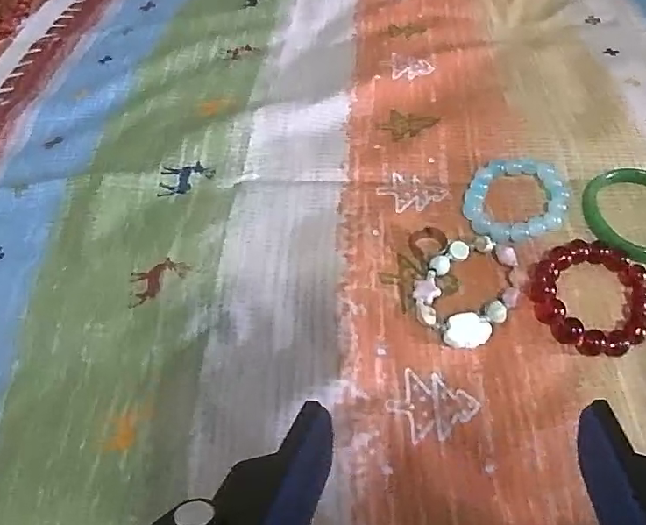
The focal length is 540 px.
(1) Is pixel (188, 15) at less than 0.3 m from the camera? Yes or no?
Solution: no
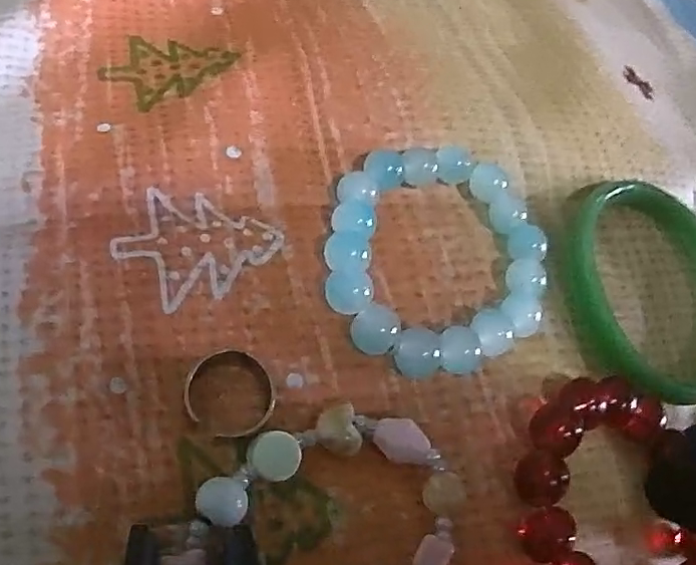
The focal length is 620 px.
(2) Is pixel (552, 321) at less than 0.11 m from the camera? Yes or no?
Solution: no
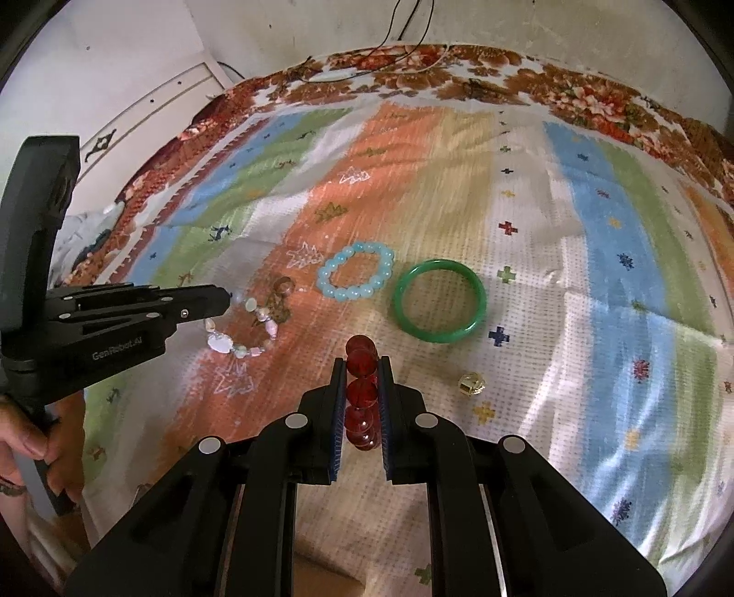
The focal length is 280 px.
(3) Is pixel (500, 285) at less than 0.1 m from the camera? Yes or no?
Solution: no
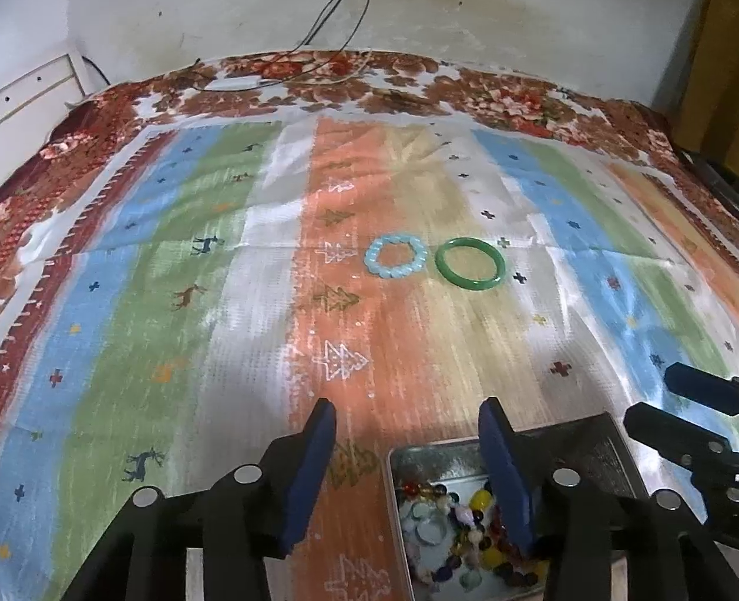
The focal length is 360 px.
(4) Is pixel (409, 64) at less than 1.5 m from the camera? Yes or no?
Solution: yes
